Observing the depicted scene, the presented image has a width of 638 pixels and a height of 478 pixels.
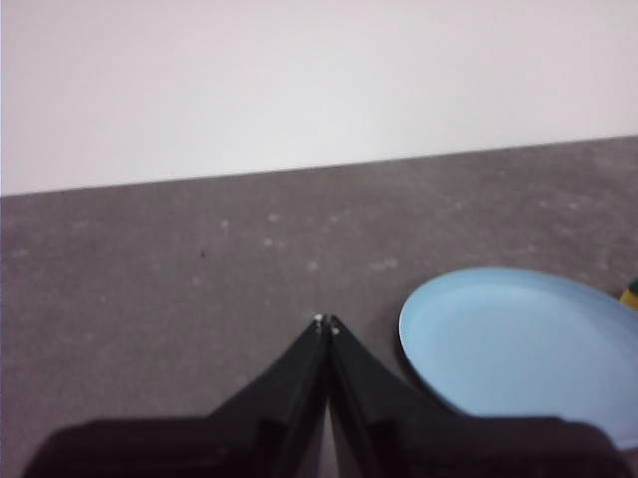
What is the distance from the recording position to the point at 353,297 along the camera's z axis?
1.465 ft

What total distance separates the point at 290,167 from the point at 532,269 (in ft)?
1.48

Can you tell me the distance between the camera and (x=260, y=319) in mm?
416

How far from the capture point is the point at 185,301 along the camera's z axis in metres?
0.44

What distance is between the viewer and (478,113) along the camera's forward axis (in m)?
0.84

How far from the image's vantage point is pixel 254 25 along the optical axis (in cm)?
69.1

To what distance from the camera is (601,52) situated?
85.5 cm

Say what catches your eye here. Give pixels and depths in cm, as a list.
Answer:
- plate (523,349): 36.9 cm

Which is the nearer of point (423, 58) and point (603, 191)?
point (603, 191)

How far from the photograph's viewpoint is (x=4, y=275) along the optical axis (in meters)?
0.49

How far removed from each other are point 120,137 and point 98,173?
7.0cm

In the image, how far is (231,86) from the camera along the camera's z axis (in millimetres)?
719

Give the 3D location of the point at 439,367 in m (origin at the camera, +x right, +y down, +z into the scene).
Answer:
(0.087, 0.099, 0.351)

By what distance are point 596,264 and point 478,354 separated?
0.23 m

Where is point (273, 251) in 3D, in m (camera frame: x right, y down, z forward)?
(-0.063, 0.014, 0.534)

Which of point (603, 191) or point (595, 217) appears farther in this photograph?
point (603, 191)

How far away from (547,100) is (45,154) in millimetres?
879
